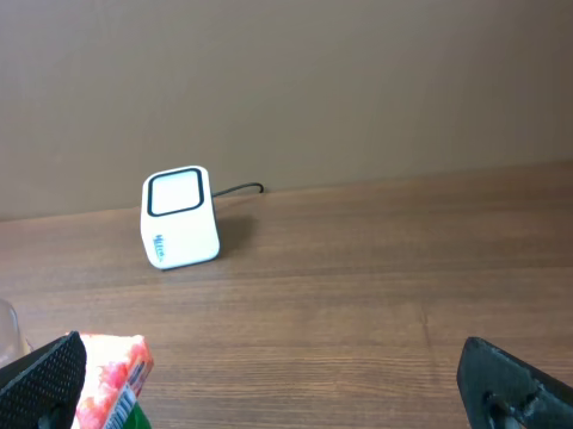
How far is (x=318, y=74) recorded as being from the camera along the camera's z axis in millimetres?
547

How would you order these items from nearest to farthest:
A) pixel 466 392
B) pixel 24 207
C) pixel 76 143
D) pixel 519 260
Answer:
pixel 466 392 < pixel 519 260 < pixel 76 143 < pixel 24 207

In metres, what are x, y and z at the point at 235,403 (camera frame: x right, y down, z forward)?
(-0.039, 0.144, 0.292)

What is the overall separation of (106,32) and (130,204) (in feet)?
0.90

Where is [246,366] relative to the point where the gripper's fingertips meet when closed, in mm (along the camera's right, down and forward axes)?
(-30, 93, 228)

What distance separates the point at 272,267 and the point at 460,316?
0.20 metres

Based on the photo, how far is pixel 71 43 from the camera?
0.55 meters

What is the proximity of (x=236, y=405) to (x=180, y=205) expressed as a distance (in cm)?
25.7

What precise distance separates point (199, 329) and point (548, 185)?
0.48m

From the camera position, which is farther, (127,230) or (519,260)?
(127,230)

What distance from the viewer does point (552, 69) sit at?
52.6cm

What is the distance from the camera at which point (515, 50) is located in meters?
0.52

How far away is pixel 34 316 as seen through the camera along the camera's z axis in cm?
42.3

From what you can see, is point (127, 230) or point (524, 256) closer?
point (524, 256)

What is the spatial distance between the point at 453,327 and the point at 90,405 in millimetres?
278

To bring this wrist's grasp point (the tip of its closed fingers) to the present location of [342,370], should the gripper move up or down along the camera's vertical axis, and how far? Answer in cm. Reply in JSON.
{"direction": "down", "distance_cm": 8.8}

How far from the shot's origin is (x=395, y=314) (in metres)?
0.35

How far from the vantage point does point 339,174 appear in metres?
0.62

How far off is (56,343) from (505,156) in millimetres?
639

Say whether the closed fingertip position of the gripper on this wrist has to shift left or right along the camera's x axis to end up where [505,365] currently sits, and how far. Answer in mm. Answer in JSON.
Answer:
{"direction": "right", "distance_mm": 48}

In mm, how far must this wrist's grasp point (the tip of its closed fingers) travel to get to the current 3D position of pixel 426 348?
258

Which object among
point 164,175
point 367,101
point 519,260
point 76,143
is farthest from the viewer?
point 76,143

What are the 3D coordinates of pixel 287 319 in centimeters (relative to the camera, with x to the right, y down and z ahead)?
(0.0, 10.0, 36.6)

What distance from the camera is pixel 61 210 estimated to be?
679 mm

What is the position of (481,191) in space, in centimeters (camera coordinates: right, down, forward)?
(26.7, -3.2, 53.9)

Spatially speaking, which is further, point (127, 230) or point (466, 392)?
point (127, 230)

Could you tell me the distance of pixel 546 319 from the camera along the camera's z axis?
1.063 feet
